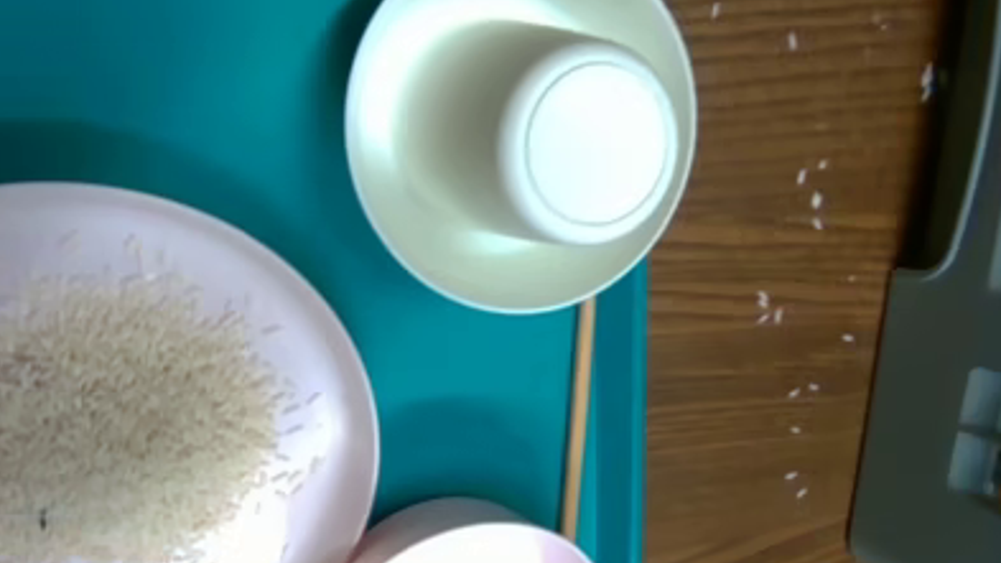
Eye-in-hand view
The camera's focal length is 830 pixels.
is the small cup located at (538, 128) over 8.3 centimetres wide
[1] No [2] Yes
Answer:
[1]
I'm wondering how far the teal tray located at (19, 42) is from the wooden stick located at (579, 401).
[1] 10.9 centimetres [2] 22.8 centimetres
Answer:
[2]
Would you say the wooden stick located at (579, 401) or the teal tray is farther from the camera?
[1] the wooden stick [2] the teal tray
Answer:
[1]
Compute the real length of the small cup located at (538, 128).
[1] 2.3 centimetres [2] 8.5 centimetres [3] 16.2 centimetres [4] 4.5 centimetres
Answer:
[2]
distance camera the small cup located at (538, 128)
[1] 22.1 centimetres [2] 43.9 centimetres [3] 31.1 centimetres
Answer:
[1]
